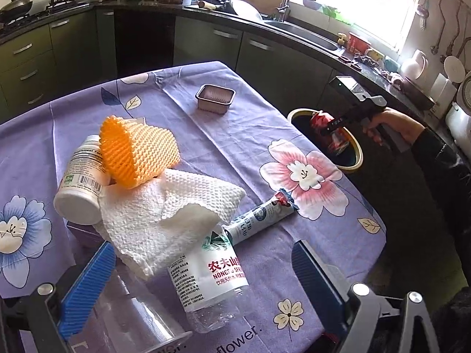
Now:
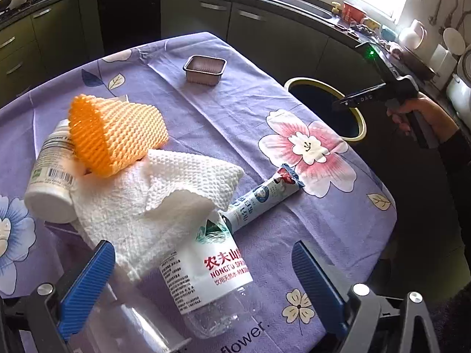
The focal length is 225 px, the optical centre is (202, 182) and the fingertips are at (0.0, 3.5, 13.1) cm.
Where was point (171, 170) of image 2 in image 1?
[184, 188]
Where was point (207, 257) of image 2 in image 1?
[210, 262]
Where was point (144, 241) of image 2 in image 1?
[159, 244]
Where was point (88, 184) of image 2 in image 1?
[112, 193]
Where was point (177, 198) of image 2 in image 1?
[189, 210]
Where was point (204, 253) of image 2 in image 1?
[208, 258]
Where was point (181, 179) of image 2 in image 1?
[192, 195]
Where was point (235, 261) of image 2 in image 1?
[234, 267]
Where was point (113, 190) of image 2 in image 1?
[134, 200]
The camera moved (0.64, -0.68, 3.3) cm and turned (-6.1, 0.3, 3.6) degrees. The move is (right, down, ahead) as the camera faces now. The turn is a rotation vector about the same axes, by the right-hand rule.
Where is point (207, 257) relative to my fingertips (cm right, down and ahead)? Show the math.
Same point in image 1: (210, 262)
Lens distortion: small
Without the rotation = (210, 262) rotated by (6.1, -0.3, -3.6) degrees = (213, 235)
Parallax in y = 235 - 257 = -22 px
Pixels from centre = 235 - 182 = 53 px
Depth = (focal length · move down - pixels from centre · move ahead) / parallax = (225 · (-0.68) - 53 · 3.3) / (-22) = (-153 - 174.9) / (-22) = -327.9 / (-22) = 14.9 cm
Right of the camera ≈ 0.3 cm
Down from the camera ≈ 5.2 cm
Offset = (right, down, depth) - fingertips = (0.3, 5.2, 14.9) - (0.0, 3.5, 13.1) = (0.3, 1.7, 1.8) cm
Between the fingers? no
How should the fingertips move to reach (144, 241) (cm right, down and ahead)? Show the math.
Same point in image 1: (159, 244)
Lens distortion: small
Without the rotation = (159, 244) rotated by (6.1, -0.3, -3.6) degrees = (162, 221)
Parallax in y = 221 - 241 = -20 px
Pixels from centre = 221 - 182 = 39 px
Depth = (focal length · move down - pixels from centre · move ahead) / parallax = (225 · (-0.68) - 39 · 3.3) / (-20) = (-153 - 128.7) / (-20) = -281.7 / (-20) = 14.1 cm
Right of the camera ≈ -3.9 cm
Down from the camera ≈ 3.9 cm
Offset = (right, down, depth) - fingertips = (-3.9, 3.9, 14.1) - (0.0, 3.5, 13.1) = (-3.9, 0.4, 1.0) cm
Between the fingers? maybe
